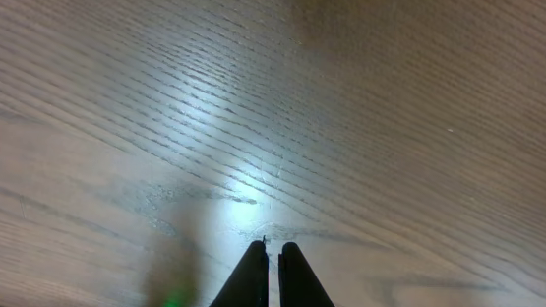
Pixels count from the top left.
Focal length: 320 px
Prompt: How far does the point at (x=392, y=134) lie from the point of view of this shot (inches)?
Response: 8 inches.

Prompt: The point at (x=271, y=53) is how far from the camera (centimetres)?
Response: 17 centimetres.

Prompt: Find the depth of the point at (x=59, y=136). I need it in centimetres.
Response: 20 centimetres.

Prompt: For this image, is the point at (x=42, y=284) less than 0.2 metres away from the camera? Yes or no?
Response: No.

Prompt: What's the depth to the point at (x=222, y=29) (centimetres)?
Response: 17 centimetres.

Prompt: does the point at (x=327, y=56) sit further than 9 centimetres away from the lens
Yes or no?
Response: Yes.

